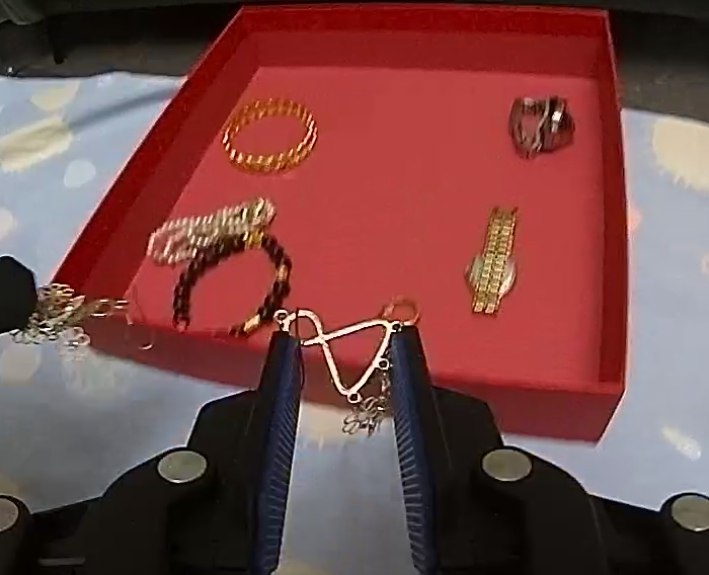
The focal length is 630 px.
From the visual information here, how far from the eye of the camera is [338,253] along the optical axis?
30.7 cm

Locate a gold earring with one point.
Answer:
[342,349]

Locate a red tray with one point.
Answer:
[616,236]

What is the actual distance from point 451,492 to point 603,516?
21 mm

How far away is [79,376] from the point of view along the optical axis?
28.9cm

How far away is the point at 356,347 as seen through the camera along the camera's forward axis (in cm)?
27.4

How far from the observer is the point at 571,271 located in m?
0.28

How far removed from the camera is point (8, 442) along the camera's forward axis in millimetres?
269

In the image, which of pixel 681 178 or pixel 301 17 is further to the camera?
pixel 301 17

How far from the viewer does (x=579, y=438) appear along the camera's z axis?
0.23 metres

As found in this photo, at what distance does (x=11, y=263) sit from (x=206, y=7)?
4.468ft

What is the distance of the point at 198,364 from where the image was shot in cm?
26.0

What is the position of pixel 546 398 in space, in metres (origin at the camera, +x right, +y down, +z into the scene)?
(0.064, 0.039, 0.202)

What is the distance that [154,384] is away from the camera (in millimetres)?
280

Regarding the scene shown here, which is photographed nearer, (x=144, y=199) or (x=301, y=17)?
(x=144, y=199)

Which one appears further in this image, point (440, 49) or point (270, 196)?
point (440, 49)

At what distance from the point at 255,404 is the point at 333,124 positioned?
0.962 ft

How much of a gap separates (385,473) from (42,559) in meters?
0.18

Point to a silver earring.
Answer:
(64,314)

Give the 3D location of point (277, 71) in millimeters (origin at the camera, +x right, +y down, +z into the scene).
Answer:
(-54, -148, 409)
